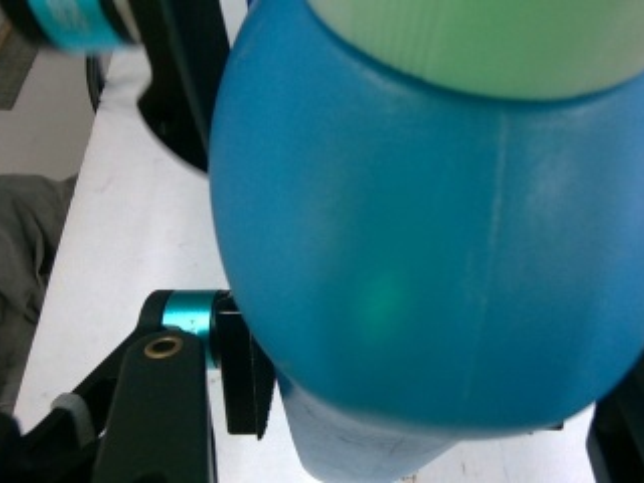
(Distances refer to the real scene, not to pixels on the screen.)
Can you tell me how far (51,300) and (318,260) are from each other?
0.325 m

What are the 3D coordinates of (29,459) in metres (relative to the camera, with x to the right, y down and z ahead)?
(-0.035, 0.026, 0.052)

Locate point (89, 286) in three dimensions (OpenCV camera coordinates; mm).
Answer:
(-163, 32, 310)

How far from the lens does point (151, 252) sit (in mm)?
323

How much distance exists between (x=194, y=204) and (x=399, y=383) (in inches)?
12.60

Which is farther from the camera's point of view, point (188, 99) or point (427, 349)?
point (188, 99)

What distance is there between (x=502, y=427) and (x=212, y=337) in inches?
2.11

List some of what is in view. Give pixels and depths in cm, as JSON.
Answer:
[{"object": "blue shoulder", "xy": [451, 230], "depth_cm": 3.9}]

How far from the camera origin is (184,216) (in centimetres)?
33.7

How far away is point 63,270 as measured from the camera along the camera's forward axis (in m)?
0.316

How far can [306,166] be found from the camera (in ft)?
0.136

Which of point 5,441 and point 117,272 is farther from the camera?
point 117,272

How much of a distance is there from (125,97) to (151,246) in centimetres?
15.6

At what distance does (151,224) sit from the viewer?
33.3 cm

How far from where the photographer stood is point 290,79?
0.137 feet

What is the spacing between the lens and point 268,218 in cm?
4.4

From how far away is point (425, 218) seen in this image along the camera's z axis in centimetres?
3.9

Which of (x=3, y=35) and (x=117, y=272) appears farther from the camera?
(x=3, y=35)
